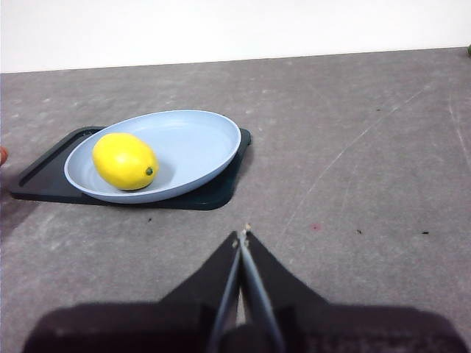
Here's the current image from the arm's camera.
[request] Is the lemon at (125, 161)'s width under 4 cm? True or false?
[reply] false
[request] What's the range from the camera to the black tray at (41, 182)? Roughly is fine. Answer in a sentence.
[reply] Measured from the camera, the black tray at (41, 182) is 40 cm away.
